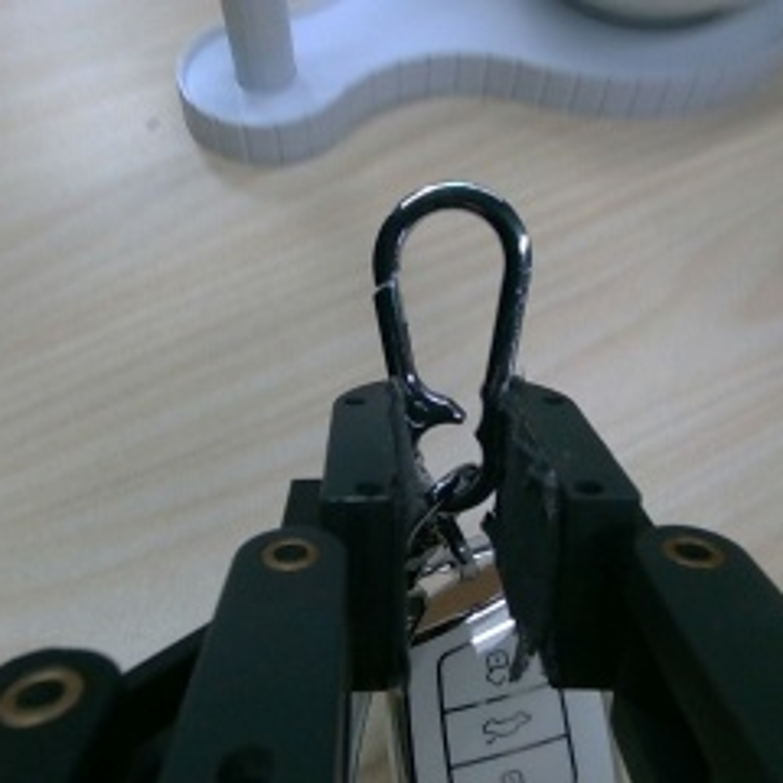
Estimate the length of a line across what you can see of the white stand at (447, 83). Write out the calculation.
True size ≈ 20.2 cm
Endpoints: (177, 83), (755, 83)
Size in pixels = 755 - 177 = 578 px
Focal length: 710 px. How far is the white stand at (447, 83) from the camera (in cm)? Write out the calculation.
Distance from the camera = focal length · true size / size in pixels = 710 · 20.2 / 578 = 24.8 cm
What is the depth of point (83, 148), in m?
0.240
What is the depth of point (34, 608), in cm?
16.4
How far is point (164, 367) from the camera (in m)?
0.197
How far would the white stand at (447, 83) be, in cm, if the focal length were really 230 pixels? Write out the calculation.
Distance from the camera = focal length · true size / size in pixels = 230 · 20.2 / 578 = 8.0 cm
